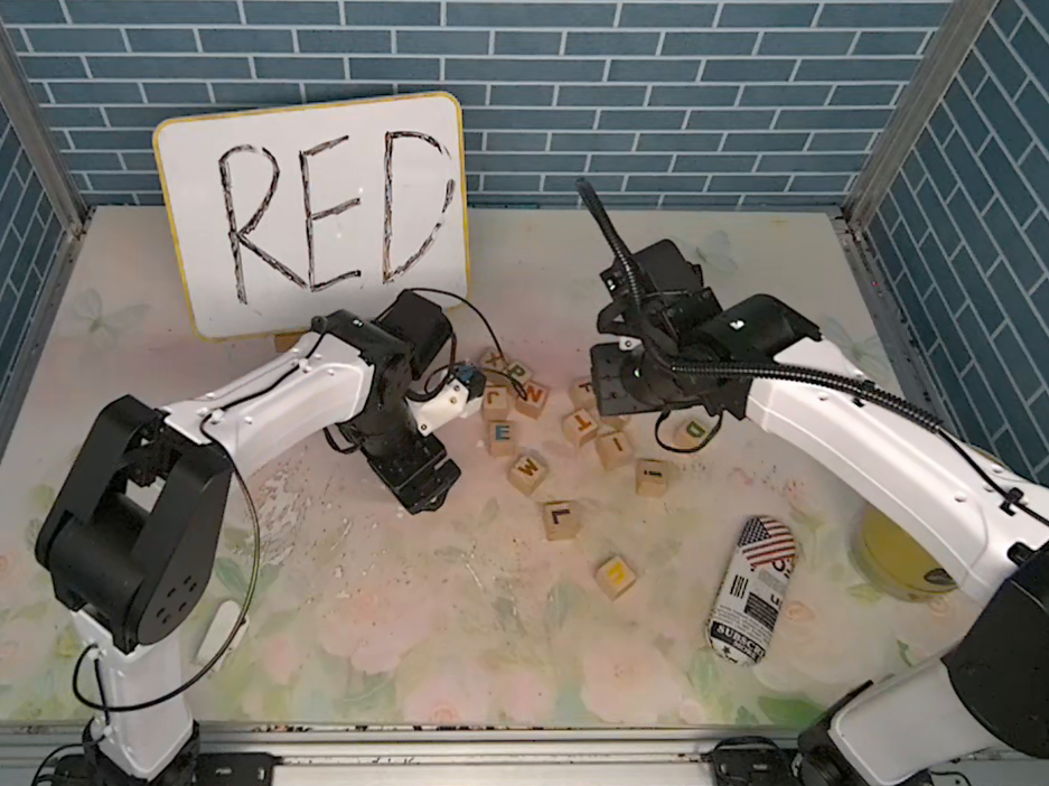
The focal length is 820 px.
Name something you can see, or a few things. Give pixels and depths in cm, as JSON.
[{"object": "wooden block green I", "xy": [653, 474], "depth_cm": 93.7}, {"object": "flag printed metal tin", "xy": [766, 552], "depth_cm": 87.6}, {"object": "wooden block yellow letter", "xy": [614, 577], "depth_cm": 85.8}, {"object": "wooden block brown I", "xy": [614, 448], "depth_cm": 96.0}, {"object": "wooden block brown W", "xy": [527, 470], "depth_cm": 93.7}, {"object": "wooden block purple L", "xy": [561, 520], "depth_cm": 89.7}]
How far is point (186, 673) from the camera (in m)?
0.825
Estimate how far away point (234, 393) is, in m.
0.564
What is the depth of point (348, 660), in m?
0.833
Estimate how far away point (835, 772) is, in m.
0.659
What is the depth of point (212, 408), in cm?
53.7
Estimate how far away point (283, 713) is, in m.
0.803
